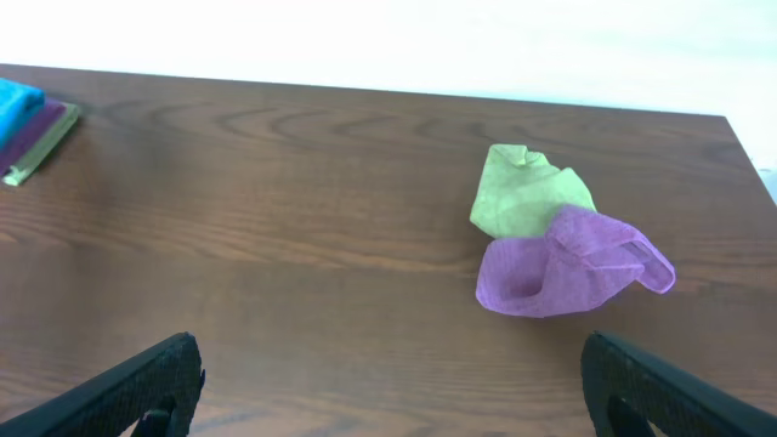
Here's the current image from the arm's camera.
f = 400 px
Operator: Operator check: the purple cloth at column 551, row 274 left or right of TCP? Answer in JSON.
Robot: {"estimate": "right"}
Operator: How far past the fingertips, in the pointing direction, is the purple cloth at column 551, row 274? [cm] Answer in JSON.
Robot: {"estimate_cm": 33.5}
